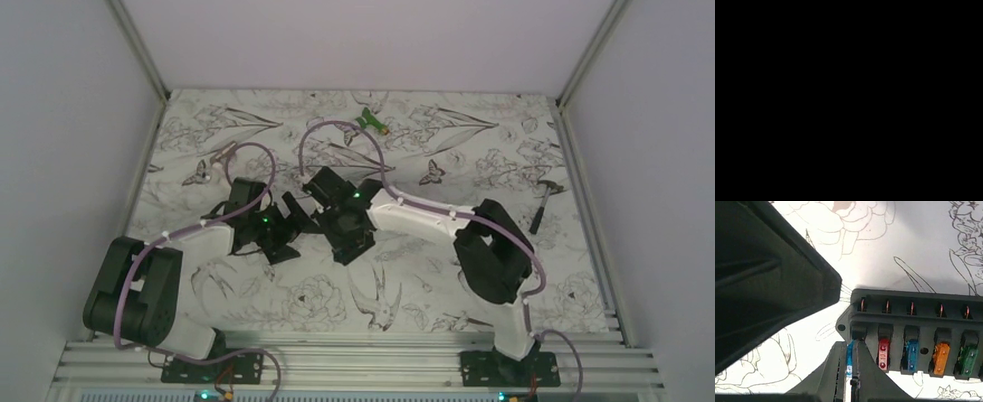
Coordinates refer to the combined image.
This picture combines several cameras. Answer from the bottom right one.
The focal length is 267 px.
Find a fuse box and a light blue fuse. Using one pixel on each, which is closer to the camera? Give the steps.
Fuse box: pixel (925, 321), depth ≈ 15.0 cm
Light blue fuse: pixel (849, 355), depth ≈ 11.9 cm
Compare the depths: 11.9 < 15.0
Answer: light blue fuse
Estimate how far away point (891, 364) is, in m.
0.164
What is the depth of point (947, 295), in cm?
16.6
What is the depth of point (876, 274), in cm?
16.9
